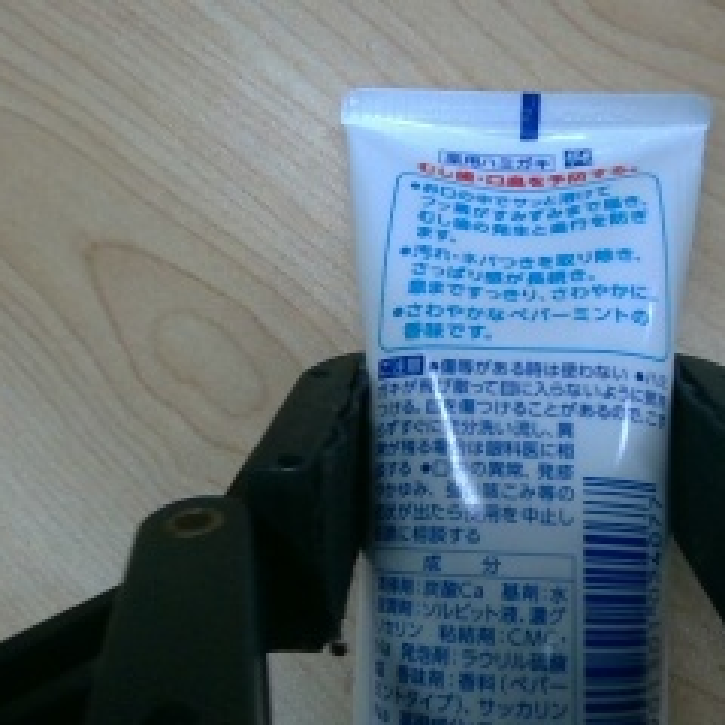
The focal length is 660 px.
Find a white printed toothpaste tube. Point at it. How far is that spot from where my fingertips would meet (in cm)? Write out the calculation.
Where the fingertips would meet: pixel (509, 400), depth ≈ 11.2 cm
White printed toothpaste tube: pixel (527, 188), depth ≈ 8.9 cm
Ahead = object depth − fingertip depth = 8.9 − 11.2 = -2.3 cm
Right of the fingertips ≈ 0.1 cm
Down from the fingertips ≈ -3.0 cm
Distance = √(ahead² + right² + down²) = √((-2.3)² + 0.1² + (-3.0)²) = 3.8 cm
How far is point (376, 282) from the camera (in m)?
0.086
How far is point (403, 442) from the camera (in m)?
0.077
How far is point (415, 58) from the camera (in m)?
0.122
